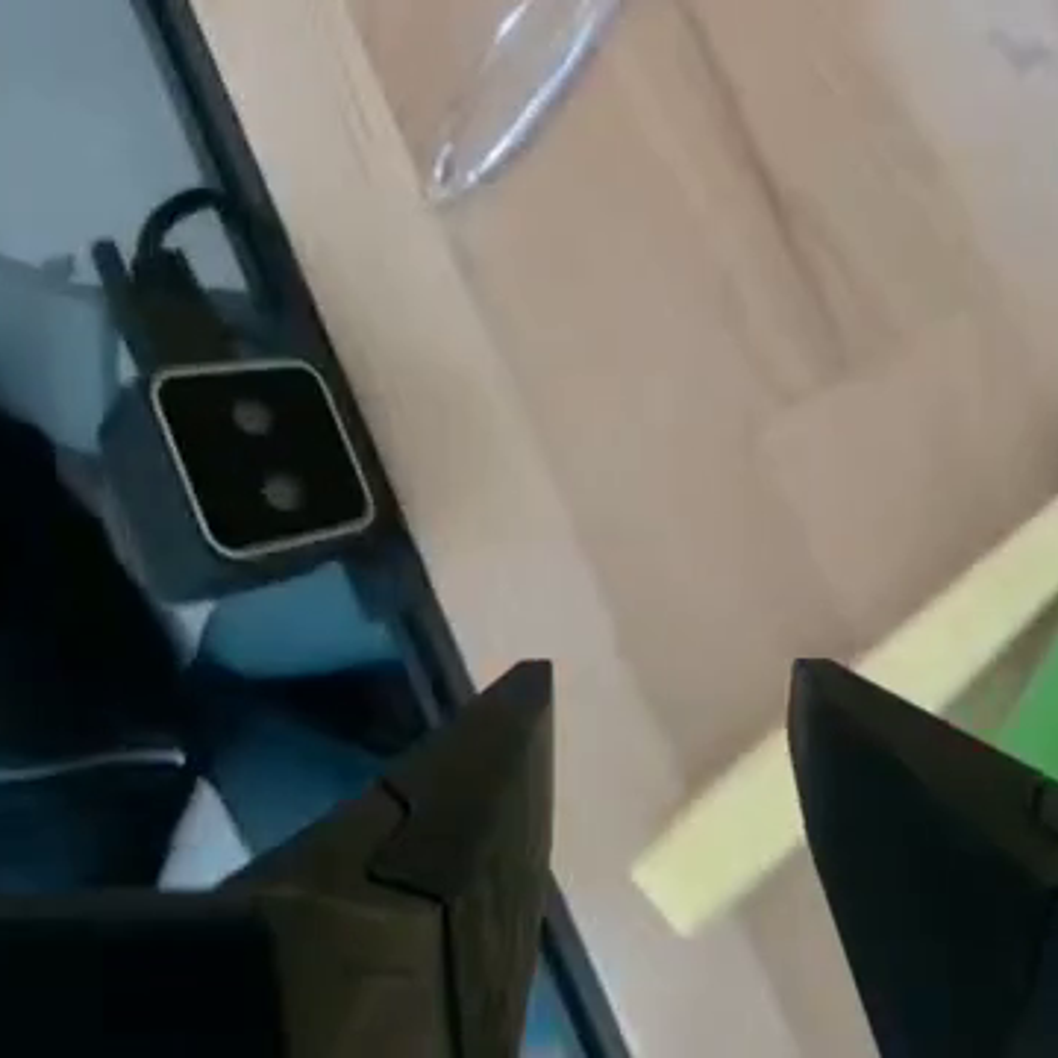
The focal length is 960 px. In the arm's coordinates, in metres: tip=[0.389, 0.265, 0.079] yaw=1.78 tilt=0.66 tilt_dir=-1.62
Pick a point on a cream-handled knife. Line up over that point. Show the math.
Cream-handled knife: at (959, 636)
Spot straight below the gripper: (890, 575)
Error right in the image: about 0.013 m
Error up in the image: about -0.007 m
Image right, in the arm's axes = (cos(yaw), sin(yaw)) = (cos(1.78), sin(1.78)) = (-0.208, 0.978)
Image up, in the arm's axes = (-sin(yaw), cos(yaw)) = (-0.978, -0.208)
Move = error right * image right + error up * image up = 0.013 * (-0.208, 0.978) + (-0.007) * (-0.978, -0.208) = (0.004, 0.014) m
New position = tip + move = (0.389, 0.265) + (0.004, 0.014) = (0.393, 0.279) m
Distance to move = sqrt(0.004^2 + 0.014^2) = 0.015 m
Lined up before moving (within 0.02 m)? 0.015 < 0.02, so yes
